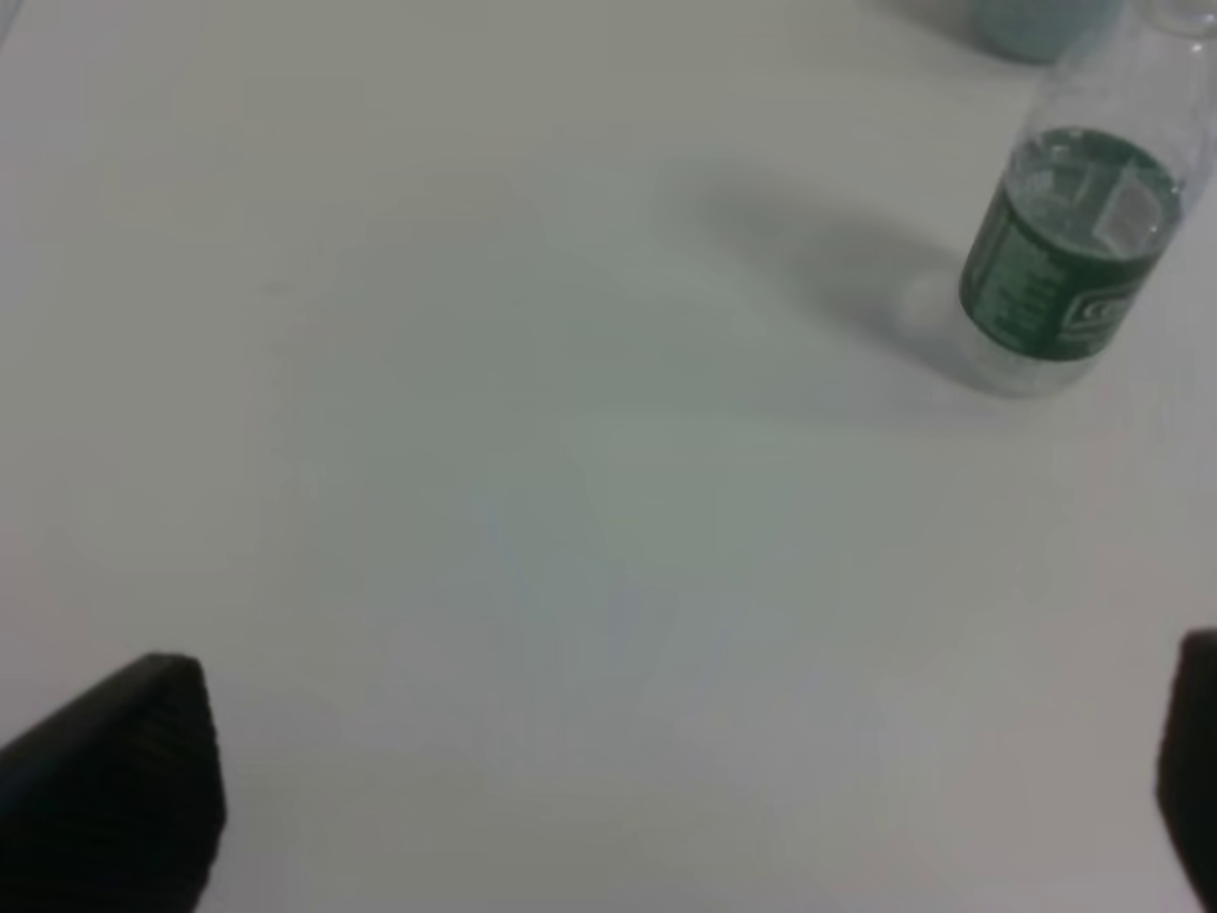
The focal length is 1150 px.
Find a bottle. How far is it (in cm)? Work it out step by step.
Pixel: (1065, 257)
Edge pixels: (1016, 141), (1172, 239)
Apparent size = √((1172 − 1016)² + (239 − 141)²) = 184 px
Physical size ≈ 5.8 cm
Depth = focal length × physical size / apparent size = 1150 × 5.8 / 184 = 36.2 cm
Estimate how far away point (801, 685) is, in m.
0.35
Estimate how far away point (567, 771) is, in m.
0.33
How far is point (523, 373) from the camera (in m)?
0.43
